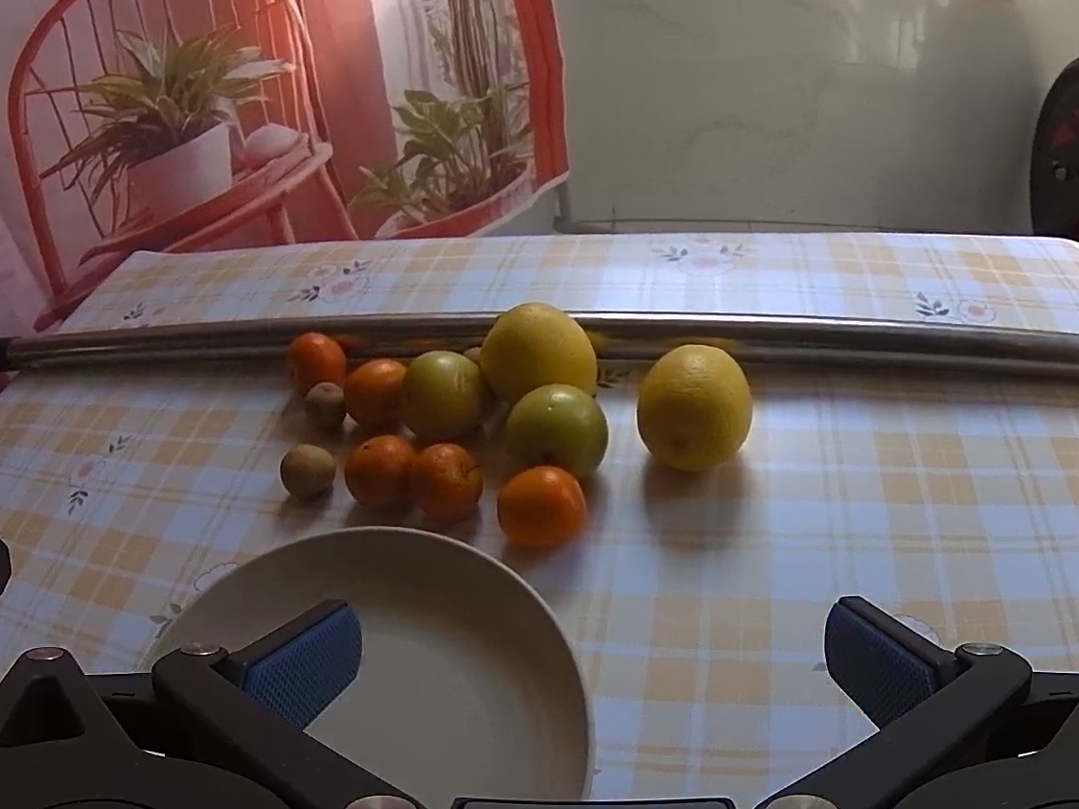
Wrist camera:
(1) Find a plate and give the pixel.
Solution: 397,611
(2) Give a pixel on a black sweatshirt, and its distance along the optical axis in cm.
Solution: I don't see the black sweatshirt anywhere in the frame.
(3) How wide is the orange seen at 542,504 where the fingers would close on it? I need it in cm.
Solution: Somewhere near 3.9 cm.
